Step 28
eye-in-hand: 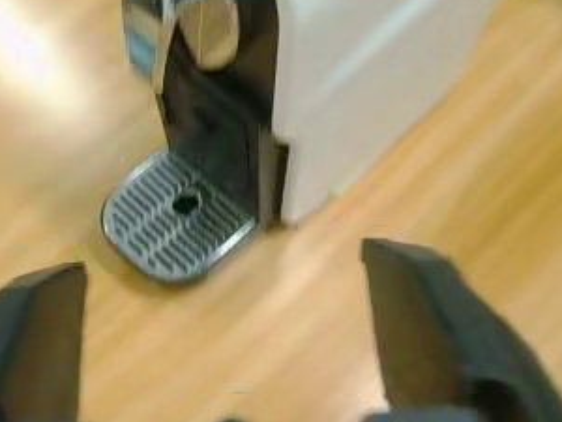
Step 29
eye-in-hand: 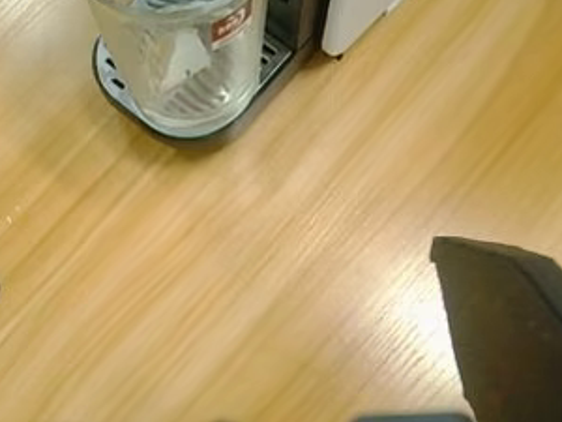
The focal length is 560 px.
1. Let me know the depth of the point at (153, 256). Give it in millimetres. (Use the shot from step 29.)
277
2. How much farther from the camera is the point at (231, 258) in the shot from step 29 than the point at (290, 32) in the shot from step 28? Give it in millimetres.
55
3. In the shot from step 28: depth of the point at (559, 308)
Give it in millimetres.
364
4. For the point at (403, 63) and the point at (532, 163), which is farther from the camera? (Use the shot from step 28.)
point at (532, 163)
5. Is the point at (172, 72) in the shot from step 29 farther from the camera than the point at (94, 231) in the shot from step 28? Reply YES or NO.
NO
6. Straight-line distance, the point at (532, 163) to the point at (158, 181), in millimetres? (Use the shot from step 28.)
260
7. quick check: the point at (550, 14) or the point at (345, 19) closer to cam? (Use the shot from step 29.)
point at (345, 19)
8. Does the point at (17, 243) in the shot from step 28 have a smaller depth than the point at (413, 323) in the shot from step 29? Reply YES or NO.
NO
